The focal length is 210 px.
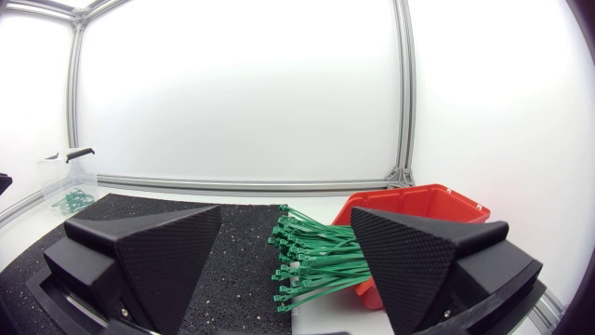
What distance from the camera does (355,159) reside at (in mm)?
635

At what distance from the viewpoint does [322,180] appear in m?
0.633

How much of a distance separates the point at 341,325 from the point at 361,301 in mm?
52

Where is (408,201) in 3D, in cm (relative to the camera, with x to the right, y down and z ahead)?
(20.5, 7.6, 31.6)

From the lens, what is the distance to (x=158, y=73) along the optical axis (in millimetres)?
559

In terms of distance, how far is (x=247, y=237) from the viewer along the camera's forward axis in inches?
14.96

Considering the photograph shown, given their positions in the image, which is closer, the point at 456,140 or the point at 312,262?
the point at 312,262

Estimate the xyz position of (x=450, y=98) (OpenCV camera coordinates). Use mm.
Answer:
(391, -142, 387)

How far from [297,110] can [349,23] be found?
12.76 inches

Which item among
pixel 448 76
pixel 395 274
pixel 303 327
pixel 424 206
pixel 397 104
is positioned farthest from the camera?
pixel 397 104

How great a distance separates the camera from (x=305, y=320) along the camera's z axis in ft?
0.671

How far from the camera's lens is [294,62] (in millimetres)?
567

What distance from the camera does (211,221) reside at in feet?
0.302

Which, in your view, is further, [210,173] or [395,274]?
[210,173]

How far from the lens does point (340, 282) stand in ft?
0.639

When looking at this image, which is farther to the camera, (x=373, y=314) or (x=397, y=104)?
(x=397, y=104)

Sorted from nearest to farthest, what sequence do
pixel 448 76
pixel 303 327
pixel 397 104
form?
pixel 303 327
pixel 448 76
pixel 397 104

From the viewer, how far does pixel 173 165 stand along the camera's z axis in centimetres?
63.1

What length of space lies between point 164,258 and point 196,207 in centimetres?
49.2

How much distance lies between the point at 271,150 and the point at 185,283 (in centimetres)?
56.4

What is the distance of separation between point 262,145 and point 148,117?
0.410 metres

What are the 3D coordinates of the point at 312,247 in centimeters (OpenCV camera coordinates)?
(2.9, 11.1, 24.1)

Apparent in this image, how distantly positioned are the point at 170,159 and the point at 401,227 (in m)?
0.710
